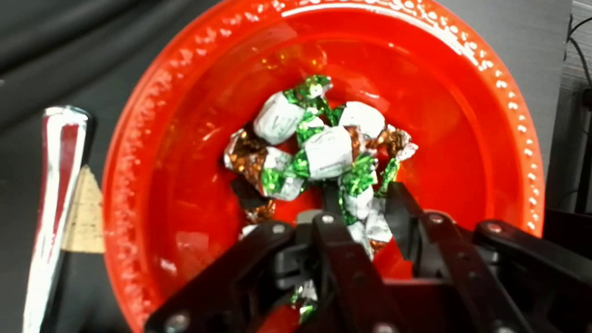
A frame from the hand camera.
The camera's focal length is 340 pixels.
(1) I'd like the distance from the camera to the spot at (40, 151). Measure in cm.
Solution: 14.7 centimetres
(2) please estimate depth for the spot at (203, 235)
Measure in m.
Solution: 0.146 metres
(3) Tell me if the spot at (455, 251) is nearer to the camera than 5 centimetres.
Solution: Nope
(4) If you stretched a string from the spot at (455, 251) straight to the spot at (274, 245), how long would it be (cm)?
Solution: 5.5 centimetres
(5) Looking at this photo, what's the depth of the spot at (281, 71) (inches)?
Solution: 5.6 inches
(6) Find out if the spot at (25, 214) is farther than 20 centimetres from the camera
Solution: Nope
